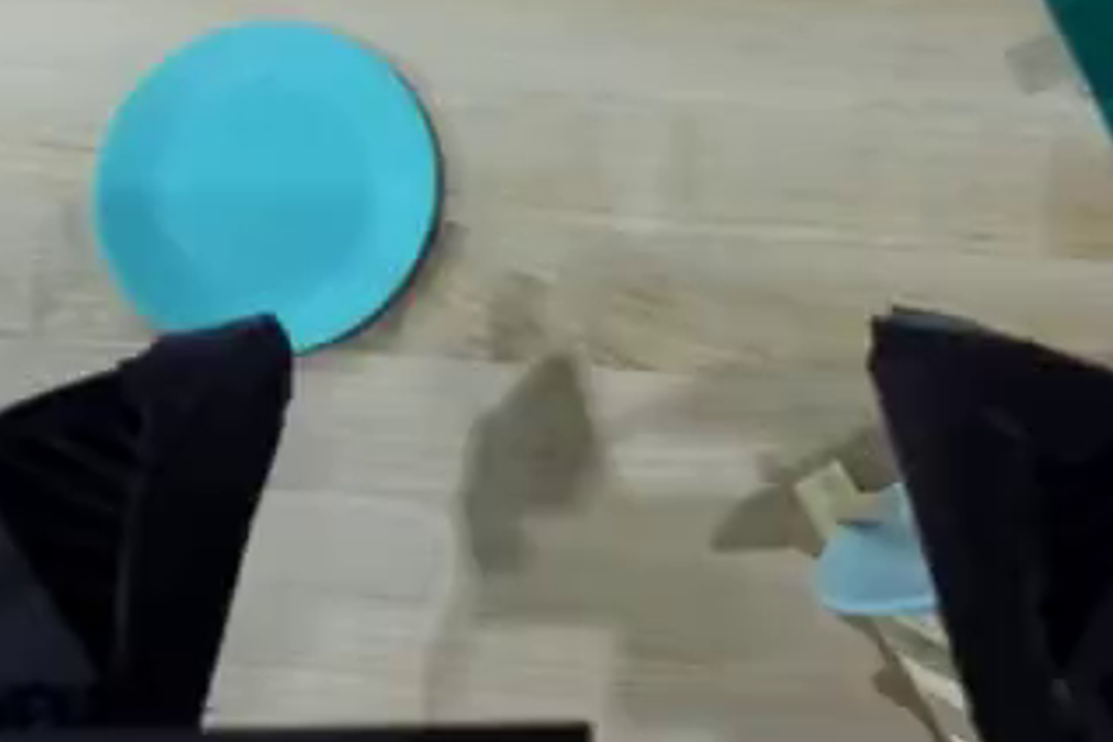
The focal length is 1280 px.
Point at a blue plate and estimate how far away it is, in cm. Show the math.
Location: (271, 152)
Endpoints: (99, 155), (434, 207)
Apparent size = √((434 − 99)² + (207 − 155)²) = 339 px
Actual size ≈ 11.5 cm
Depth = focal length × actual size ÷ apparent size = 1280 × 11.5 ÷ 339 = 43.4 cm
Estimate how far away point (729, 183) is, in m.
0.429
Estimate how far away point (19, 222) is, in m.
0.434
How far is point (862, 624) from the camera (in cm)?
39.9
